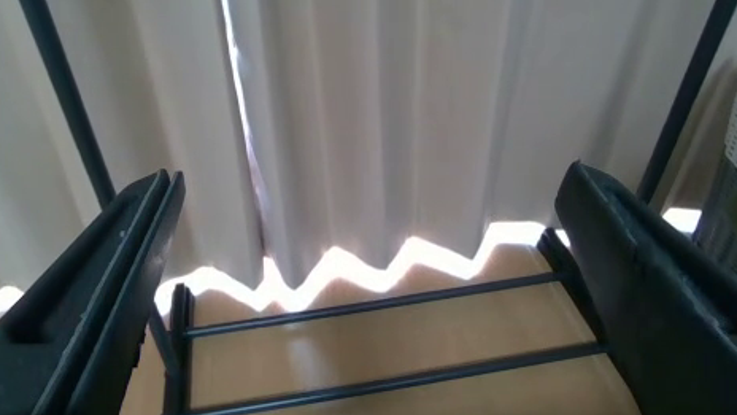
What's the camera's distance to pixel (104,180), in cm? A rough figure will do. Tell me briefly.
Seen from the camera, pixel (104,180) lies at a depth of 58 cm.

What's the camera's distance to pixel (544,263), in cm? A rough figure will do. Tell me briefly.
Seen from the camera, pixel (544,263) lies at a depth of 106 cm.

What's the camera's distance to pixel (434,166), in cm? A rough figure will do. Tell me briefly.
Seen from the camera, pixel (434,166) lies at a depth of 91 cm.

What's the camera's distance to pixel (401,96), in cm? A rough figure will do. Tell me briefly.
Seen from the camera, pixel (401,96) lies at a depth of 80 cm.

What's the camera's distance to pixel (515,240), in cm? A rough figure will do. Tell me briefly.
Seen from the camera, pixel (515,240) lies at a depth of 109 cm.

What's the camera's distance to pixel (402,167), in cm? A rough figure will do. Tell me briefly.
Seen from the camera, pixel (402,167) lies at a depth of 89 cm.

